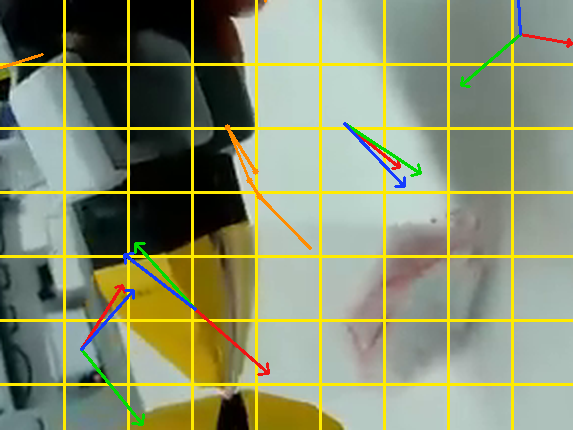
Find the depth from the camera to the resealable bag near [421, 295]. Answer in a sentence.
The resealable bag near [421, 295] is at a depth of 20.2 cm.
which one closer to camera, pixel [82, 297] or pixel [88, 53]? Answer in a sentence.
Between pixel [82, 297] and pixel [88, 53], the one closer to the camera is pixel [88, 53].
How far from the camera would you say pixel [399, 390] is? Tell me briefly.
Measured from the camera, pixel [399, 390] is 22.1 cm away.
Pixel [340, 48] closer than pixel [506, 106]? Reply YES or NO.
NO
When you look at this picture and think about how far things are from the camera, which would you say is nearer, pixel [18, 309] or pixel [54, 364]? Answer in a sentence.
The nearer to the camera, of pixel [18, 309] and pixel [54, 364], is pixel [54, 364].
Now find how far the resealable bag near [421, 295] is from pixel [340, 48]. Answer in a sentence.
The actual distance between pixel [340, 48] and the resealable bag near [421, 295] is close to 13.6 cm.
